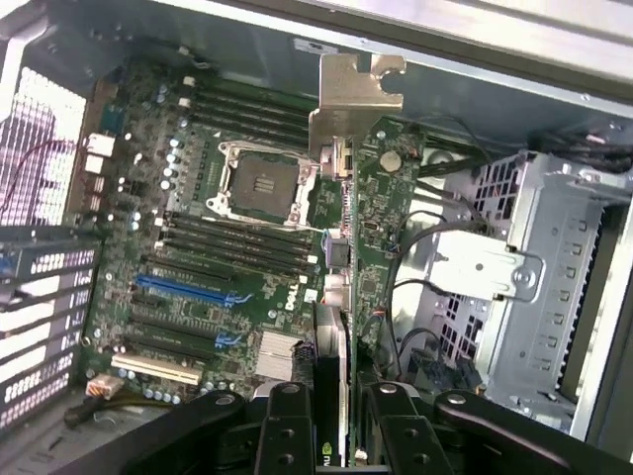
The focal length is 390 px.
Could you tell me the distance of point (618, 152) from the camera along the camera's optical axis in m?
0.26

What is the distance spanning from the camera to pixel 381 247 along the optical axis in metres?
0.38

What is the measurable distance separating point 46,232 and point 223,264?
0.492 feet

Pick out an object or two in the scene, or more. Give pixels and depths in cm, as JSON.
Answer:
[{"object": "gpu", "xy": [381, 227], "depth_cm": 37.8}, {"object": "silver drive cage", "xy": [555, 288], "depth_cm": 30.5}, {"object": "motherboard", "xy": [197, 277], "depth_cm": 38.0}]

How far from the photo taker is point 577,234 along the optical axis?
0.992 feet

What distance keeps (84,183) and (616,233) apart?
451mm

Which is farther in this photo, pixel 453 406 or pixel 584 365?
pixel 584 365

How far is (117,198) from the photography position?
37.7 centimetres

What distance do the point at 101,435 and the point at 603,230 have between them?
17.45 inches

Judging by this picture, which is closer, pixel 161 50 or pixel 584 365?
pixel 584 365

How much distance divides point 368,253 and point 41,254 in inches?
10.88

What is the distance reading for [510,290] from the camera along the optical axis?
30.3 cm

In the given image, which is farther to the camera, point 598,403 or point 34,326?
point 34,326

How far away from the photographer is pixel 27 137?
0.28m

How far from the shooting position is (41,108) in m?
0.29

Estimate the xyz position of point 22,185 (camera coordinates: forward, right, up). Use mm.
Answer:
(286, -218, 42)

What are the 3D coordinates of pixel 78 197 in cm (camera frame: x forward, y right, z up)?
(35.5, -21.8, 4.1)

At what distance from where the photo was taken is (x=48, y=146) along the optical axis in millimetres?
304
